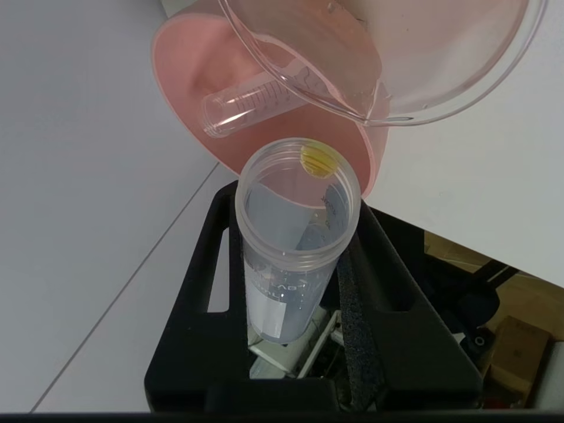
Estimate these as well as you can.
Compare the depth of the point at (142, 67) and the point at (457, 56). Which is farther?
1. the point at (457, 56)
2. the point at (142, 67)
Answer:
2. the point at (142, 67)
depth of the point at (328, 98)
1. 4.5 centimeters
2. 12.6 centimeters
3. 7.5 centimeters
4. 20.9 centimeters
Answer:
2. 12.6 centimeters
The point at (553, 111): less than 10 centimeters from camera?
1. Yes
2. No
Answer:
2. No
Looking at this photo, what's the depth of the point at (522, 385)?
1. 192.0 centimeters
2. 119.3 centimeters
Answer:
1. 192.0 centimeters
